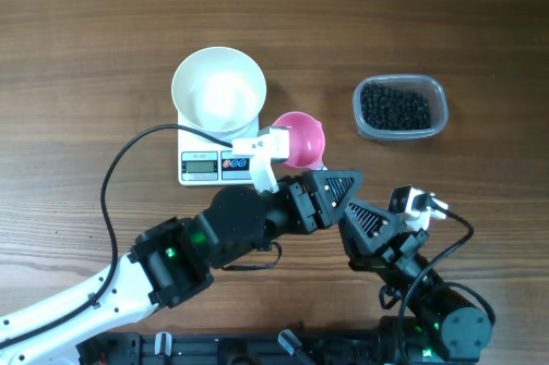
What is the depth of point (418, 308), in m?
0.627
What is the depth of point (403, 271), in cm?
61.5
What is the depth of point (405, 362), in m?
0.636
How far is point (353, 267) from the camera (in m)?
0.674
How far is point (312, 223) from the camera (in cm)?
55.1
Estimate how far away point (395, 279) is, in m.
0.622
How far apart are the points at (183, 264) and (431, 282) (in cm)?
31.8
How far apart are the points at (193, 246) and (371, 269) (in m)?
0.254
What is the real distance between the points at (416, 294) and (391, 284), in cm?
3.1
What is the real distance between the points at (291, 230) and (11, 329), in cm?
31.8
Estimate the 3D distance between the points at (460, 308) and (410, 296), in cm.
8.1
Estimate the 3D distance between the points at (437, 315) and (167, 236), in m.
0.318
